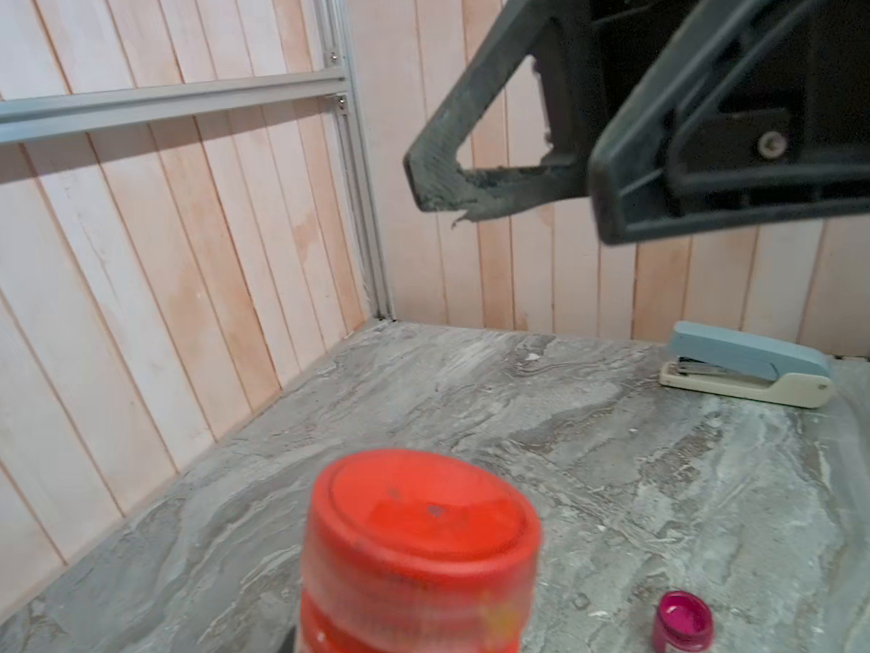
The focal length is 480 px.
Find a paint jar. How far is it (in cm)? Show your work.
Pixel: (420, 539)
Endpoints: (301, 609), (519, 638)
Size in pixels = √((519 − 301)² + (638 − 609)²) = 220 px
Actual size ≈ 2.8 cm
Distance = focal length × actual size / size in pixels = 480 × 2.8 / 220 = 6.1 cm
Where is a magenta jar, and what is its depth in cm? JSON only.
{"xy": [684, 629], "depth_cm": 30.4}
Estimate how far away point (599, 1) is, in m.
0.139
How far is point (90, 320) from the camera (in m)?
0.491
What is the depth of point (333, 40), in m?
0.702
